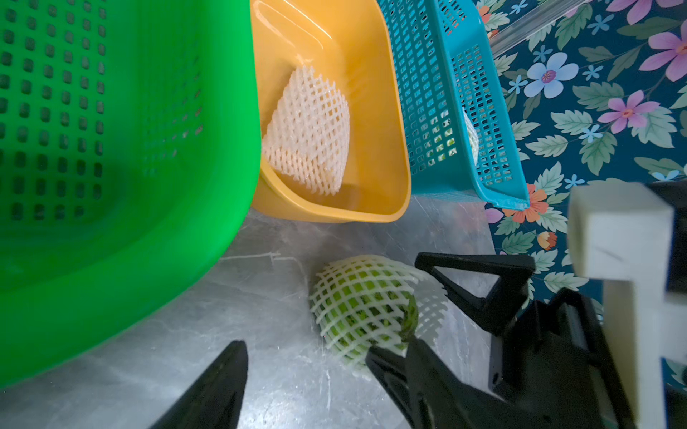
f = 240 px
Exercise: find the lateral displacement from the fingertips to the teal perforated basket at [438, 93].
right 12.0 centimeters
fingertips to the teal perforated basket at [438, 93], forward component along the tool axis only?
about 23.5 centimeters
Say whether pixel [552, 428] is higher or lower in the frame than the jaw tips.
lower
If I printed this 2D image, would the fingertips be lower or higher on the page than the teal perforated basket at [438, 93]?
lower
